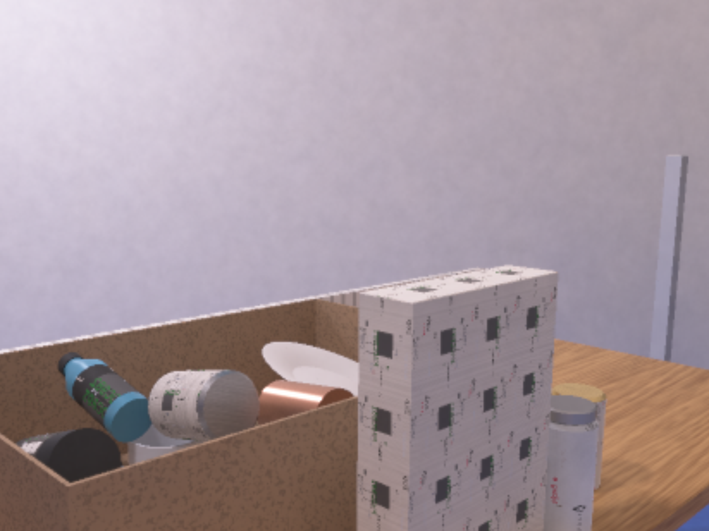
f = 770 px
### How far does the jar at pixel (570, 471) lie from the point of view of this shot in mm? Return JSON.
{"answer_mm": 780}

### Could you estimate how far the box at pixel (450, 440) is from the camera in mm? Return JSON.
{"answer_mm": 647}

### From where this photo was taken, how far away is the can at pixel (203, 404) in mm? Return JSON.
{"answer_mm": 743}

### Depth reading at pixel (271, 335) in mm? Return JSON.
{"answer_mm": 1179}

